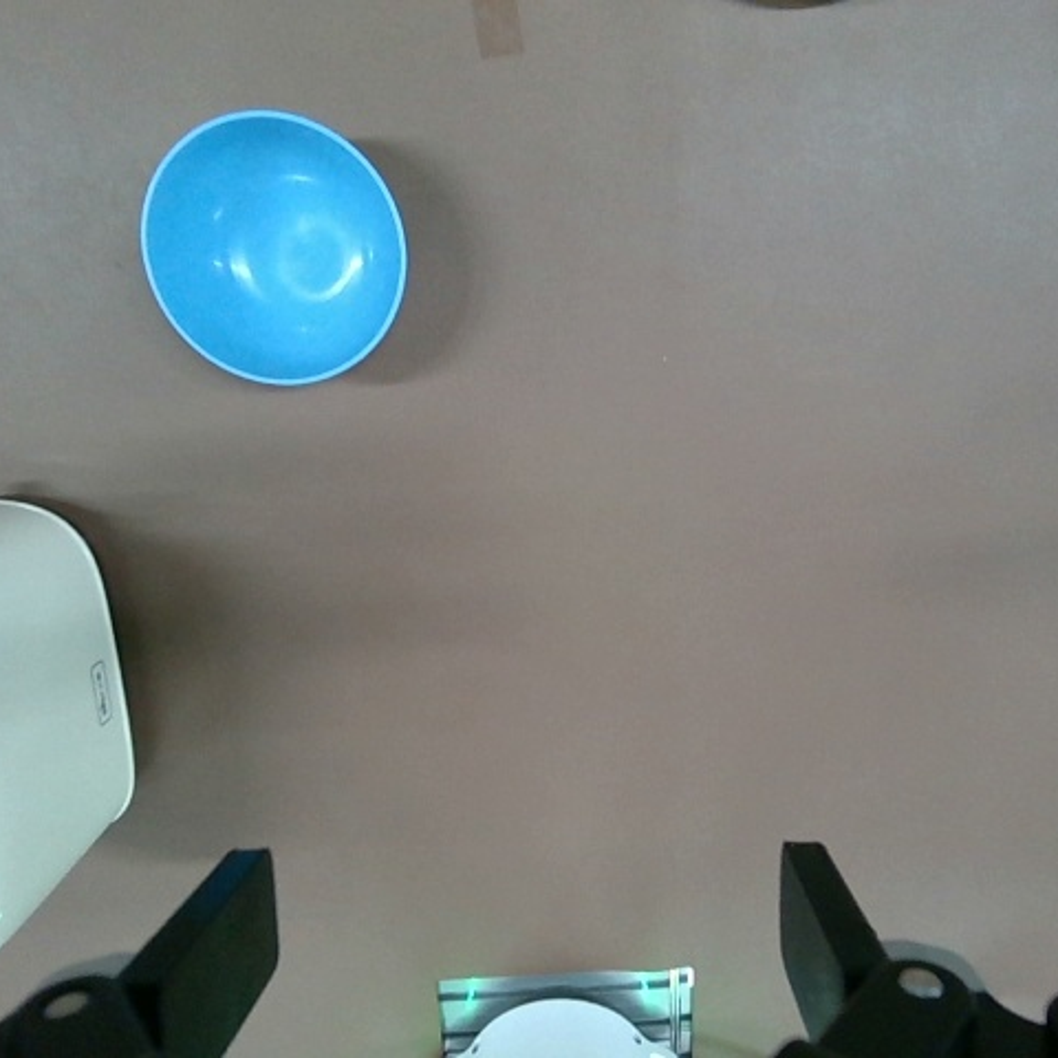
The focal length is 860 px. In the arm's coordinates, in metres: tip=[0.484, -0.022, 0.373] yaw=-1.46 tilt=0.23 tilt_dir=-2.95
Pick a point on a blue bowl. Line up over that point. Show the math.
Blue bowl: pixel (274, 230)
Spot straight below the gripper: (556, 445)
Offset right in the picture ≈ -0.154 m
Offset up in the picture ≈ 0.130 m
Picture right, in the arm's axes = (cos(yaw), sin(yaw)) = (cos(-1.46), sin(-1.46)) = (0.111, -0.994)
Picture up, in the arm's axes = (-sin(yaw), cos(yaw)) = (0.994, 0.111)
Move = offset right · picture right + offset up · picture up = -0.154 · (0.111, -0.994) + 0.130 · (0.994, 0.111) = (0.112, 0.168) m
Target = tip + move = (0.484, -0.022) + (0.112, 0.168) = (0.596, 0.146) m
Length of the move = √(0.112² + 0.168²) = 0.202 m
Lined up before the move (within 0.02 m)? 0.202 ≥ 0.02, so no
